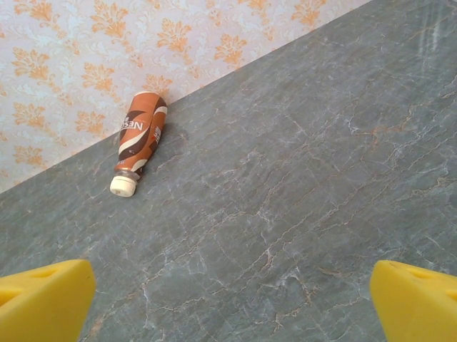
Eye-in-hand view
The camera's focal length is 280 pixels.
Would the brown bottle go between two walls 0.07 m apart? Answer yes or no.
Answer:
yes
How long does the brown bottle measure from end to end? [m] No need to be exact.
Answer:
around 0.16 m
